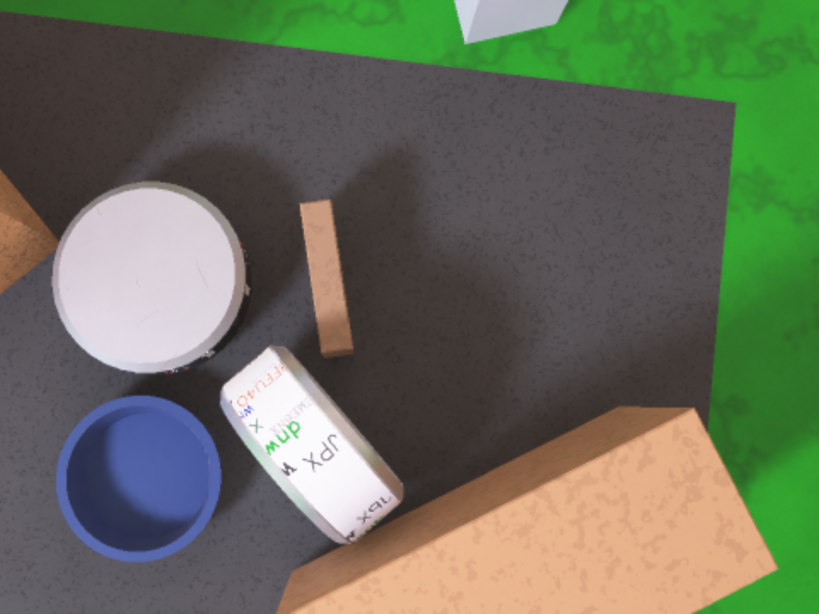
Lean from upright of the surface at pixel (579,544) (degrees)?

90

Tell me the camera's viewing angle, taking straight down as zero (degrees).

7

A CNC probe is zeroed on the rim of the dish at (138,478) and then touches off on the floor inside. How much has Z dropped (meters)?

0.018

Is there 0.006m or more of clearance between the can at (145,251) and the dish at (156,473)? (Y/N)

Y

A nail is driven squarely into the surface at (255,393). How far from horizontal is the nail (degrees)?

45

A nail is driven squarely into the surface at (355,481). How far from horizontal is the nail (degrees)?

59

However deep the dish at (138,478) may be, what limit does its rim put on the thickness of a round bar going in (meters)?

0.064

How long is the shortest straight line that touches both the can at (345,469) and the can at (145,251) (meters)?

0.019

